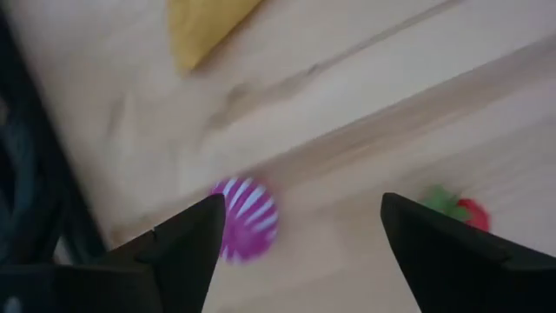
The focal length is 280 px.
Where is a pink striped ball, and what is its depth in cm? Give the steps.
Position in the image: (245, 218)
Endpoints: (241, 178), (251, 258)
Apparent span = √((251 - 241)² + (258 - 178)²) = 81 px
Physical span ≈ 5.1 cm
Depth = focal length × physical span / apparent span = 280 × 5.1 / 81 = 17.6 cm
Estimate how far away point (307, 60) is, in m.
0.195
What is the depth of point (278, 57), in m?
0.199
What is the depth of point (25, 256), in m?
0.179
